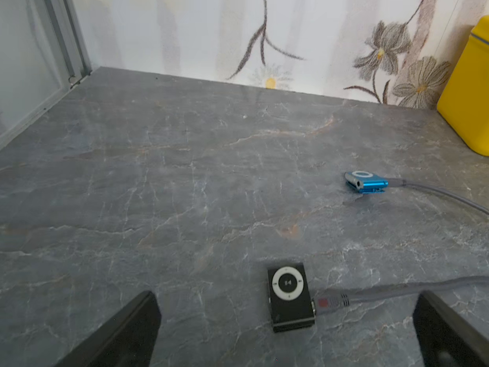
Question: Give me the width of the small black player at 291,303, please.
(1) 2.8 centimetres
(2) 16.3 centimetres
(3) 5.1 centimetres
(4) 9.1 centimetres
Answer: (1)

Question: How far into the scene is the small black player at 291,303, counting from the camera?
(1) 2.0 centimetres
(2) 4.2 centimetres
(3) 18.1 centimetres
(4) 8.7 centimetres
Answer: (3)

